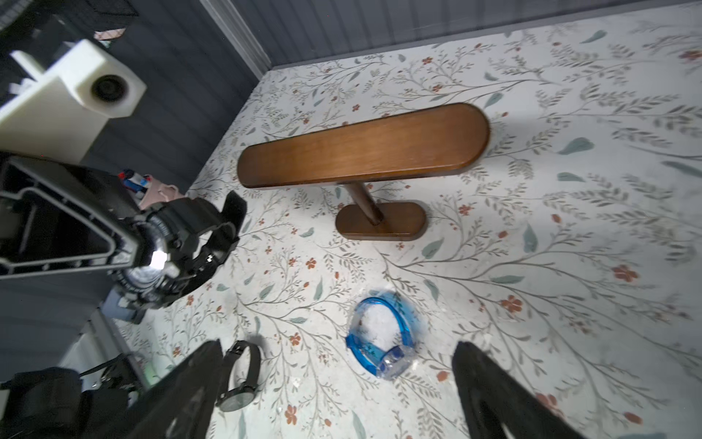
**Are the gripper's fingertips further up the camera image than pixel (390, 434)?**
Yes.

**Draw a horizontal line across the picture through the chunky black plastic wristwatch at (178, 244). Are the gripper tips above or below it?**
Below.

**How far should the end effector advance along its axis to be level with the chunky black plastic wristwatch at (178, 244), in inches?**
2.2 in.

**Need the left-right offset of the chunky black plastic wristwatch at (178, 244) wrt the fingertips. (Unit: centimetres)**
9.3 cm left.

